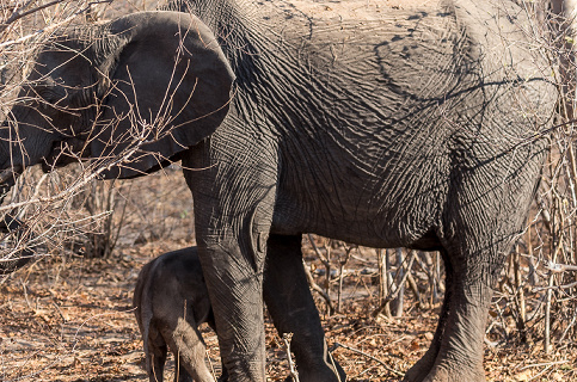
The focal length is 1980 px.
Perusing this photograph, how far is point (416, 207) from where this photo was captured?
39.1 ft

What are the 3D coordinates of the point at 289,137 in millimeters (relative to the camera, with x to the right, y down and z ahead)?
(7, -313, 11683)

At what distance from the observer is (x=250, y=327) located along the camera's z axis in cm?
1173

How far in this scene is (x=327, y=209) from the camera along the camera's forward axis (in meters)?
12.0

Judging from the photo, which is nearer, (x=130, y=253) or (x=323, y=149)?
(x=323, y=149)

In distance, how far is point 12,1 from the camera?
8.93 metres

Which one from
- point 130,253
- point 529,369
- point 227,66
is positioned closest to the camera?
point 227,66

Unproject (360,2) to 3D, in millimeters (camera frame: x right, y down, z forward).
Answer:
(437, -1149, 12109)

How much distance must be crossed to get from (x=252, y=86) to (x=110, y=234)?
987 cm

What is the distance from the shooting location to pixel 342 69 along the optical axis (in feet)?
37.9

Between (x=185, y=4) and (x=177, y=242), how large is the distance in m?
12.0

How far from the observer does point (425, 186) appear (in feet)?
38.9

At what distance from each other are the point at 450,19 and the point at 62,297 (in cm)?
782

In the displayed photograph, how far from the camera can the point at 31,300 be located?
1833 cm

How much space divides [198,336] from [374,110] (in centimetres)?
173

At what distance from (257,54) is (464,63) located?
1.22 meters

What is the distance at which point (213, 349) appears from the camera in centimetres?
1514

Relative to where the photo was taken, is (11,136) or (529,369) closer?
(11,136)

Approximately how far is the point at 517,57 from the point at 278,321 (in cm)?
244

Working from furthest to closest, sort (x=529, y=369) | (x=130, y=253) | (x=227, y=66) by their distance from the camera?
(x=130, y=253)
(x=529, y=369)
(x=227, y=66)

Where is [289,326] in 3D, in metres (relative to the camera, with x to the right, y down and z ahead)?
(0.01, 0.89, 12.96)

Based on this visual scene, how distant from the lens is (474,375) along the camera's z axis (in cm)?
1235
